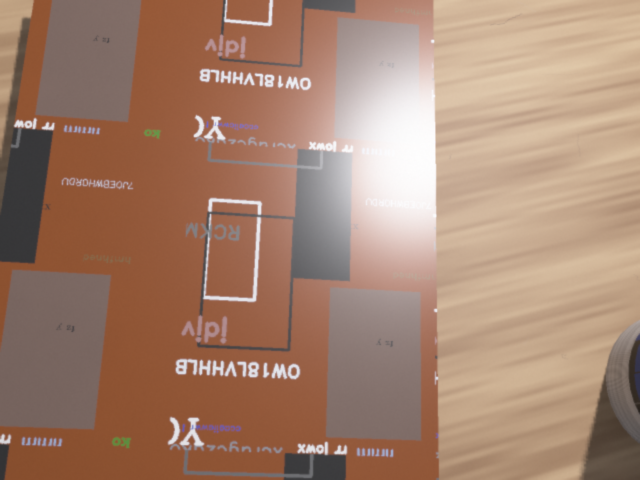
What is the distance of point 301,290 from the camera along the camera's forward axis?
22.1cm

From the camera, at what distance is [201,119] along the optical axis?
232mm

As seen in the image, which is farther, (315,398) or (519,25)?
(519,25)

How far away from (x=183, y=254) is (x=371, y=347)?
0.062 meters

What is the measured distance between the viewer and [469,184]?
0.266 meters

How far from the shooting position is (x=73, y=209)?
22.0cm

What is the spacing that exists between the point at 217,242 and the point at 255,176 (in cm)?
2.4

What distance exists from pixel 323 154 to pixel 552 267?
0.093 metres

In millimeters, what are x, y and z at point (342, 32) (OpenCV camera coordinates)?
(7, -69, 246)

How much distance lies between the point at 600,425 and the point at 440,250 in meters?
0.079

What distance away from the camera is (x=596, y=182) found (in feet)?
0.894

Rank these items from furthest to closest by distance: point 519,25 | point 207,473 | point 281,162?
point 519,25
point 281,162
point 207,473

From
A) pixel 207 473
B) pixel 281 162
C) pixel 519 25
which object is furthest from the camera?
pixel 519 25

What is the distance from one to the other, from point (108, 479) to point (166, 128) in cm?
10.4

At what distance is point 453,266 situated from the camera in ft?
0.844

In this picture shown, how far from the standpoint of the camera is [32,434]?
0.202m

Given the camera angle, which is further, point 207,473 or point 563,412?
point 563,412

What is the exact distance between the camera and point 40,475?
199 millimetres

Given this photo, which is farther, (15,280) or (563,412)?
(563,412)

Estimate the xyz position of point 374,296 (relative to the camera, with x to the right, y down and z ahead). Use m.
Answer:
(0.016, 0.017, 0.223)

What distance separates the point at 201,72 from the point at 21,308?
0.297 feet

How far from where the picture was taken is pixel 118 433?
20.4 cm

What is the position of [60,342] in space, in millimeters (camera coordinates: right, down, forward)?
(-73, 29, 209)
